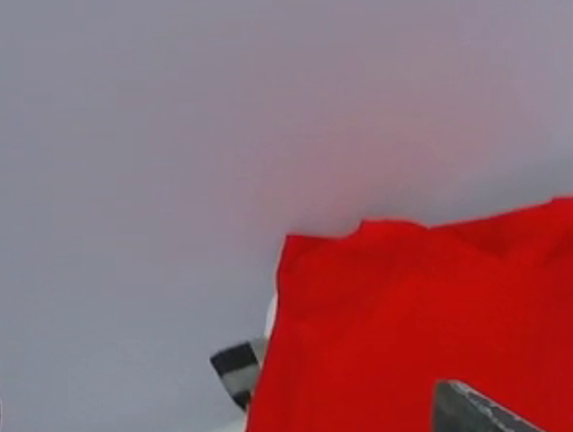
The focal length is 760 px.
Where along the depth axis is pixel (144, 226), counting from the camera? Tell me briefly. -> The z-distance from the camera to pixel (144, 226) is 58 centimeters.
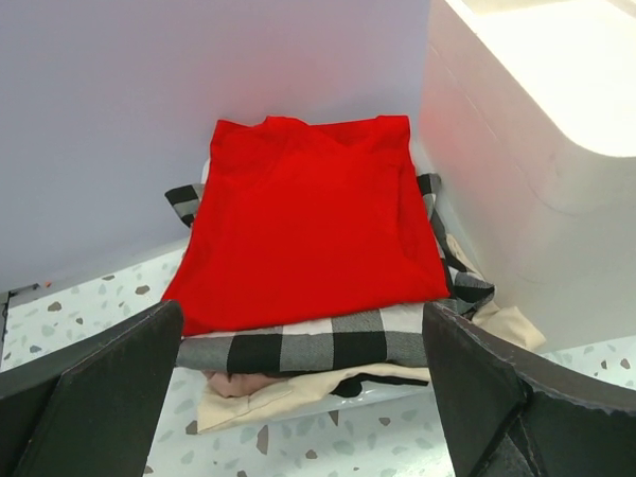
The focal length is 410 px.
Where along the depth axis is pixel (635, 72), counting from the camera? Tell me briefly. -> The z-distance from the camera to pixel (635, 72) is 32 centimeters.
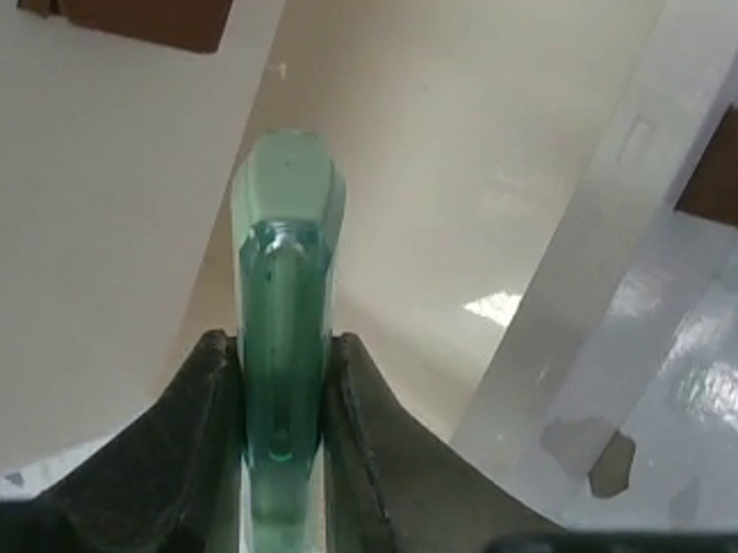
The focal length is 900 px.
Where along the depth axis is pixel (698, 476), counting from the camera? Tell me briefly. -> The z-distance from the camera to pixel (698, 476) is 23 centimeters.
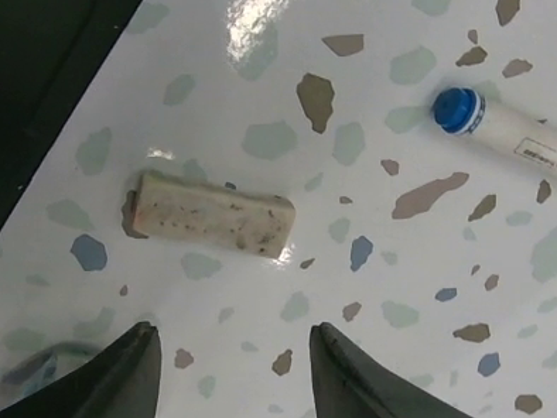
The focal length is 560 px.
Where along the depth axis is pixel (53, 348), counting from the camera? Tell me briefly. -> The z-distance from the camera to pixel (53, 348) is 21 centimeters.
